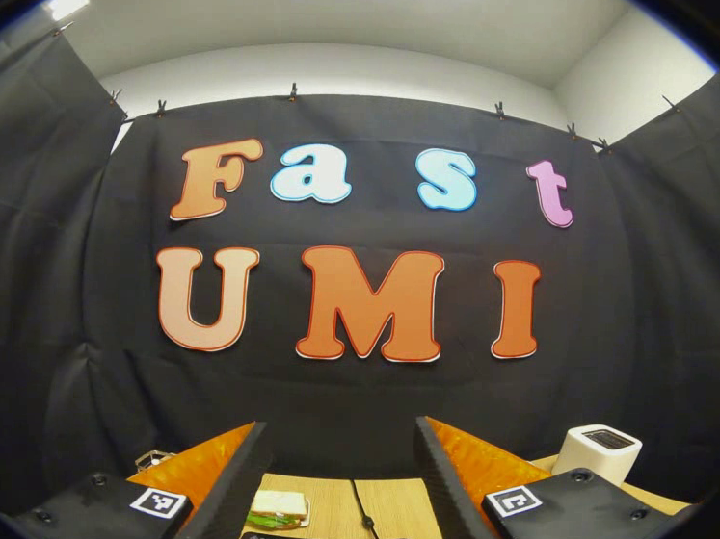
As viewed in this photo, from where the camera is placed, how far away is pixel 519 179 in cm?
82.2

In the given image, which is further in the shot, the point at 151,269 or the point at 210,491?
the point at 151,269

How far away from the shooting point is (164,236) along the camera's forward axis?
743mm

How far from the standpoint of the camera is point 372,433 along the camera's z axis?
671mm

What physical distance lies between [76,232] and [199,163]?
0.446 metres

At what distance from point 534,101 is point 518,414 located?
185.5 centimetres

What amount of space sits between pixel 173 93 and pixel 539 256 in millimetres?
1867

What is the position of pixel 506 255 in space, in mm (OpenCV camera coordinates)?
(388, -45, 751)

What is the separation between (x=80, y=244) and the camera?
1.975 feet

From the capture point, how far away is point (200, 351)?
0.692 m

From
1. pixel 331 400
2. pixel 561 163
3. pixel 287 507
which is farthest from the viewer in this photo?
pixel 561 163

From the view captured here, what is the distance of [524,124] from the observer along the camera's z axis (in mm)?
918

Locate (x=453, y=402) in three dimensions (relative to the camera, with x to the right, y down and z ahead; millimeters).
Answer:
(238, 369, 672)

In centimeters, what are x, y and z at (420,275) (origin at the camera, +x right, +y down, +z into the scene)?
(14.7, 1.6, 73.6)

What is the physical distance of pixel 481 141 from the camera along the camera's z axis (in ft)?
2.851

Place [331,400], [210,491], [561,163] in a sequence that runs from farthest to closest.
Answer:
[561,163], [331,400], [210,491]

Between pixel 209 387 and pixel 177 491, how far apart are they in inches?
29.50

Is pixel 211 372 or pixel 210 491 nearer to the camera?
pixel 210 491

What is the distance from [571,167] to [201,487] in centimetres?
122.3

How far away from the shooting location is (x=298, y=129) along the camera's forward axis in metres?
0.848

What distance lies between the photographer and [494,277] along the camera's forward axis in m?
0.738

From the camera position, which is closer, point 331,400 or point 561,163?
point 331,400

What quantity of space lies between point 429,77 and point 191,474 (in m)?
1.786
